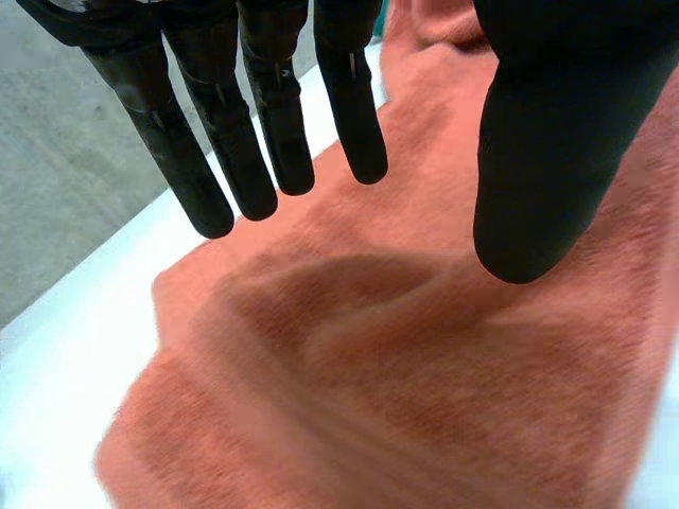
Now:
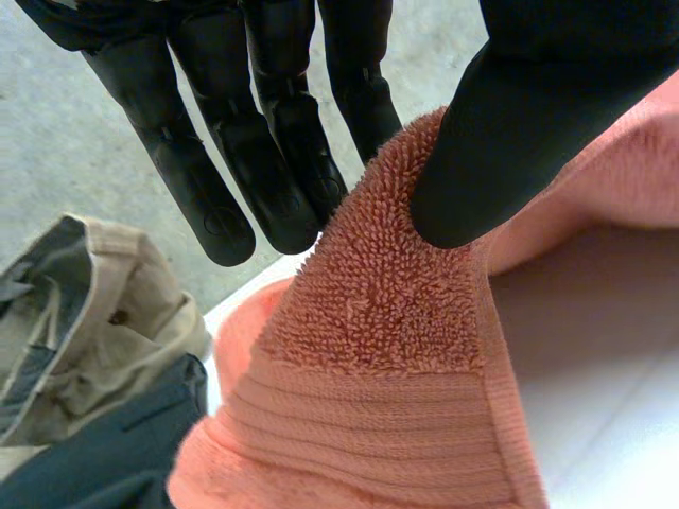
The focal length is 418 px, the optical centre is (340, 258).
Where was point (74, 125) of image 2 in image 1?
out of view
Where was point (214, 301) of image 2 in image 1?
[11, 314]
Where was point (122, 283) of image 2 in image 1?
out of view
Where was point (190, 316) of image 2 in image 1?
out of view
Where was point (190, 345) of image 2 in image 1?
out of view
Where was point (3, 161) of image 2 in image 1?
out of view
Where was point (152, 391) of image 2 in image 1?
out of view
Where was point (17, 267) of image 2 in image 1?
out of view
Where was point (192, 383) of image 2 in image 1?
out of view
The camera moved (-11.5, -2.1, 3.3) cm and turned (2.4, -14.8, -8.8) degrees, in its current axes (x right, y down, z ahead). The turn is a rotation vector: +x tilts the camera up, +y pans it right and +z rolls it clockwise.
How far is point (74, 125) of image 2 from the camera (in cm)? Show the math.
Same point in image 1: out of view, so can't triangulate
Depth by eye: about 53.6 cm
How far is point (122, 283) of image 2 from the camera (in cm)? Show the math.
Same point in image 1: out of view, so can't triangulate
Depth by eye: about 37.8 cm
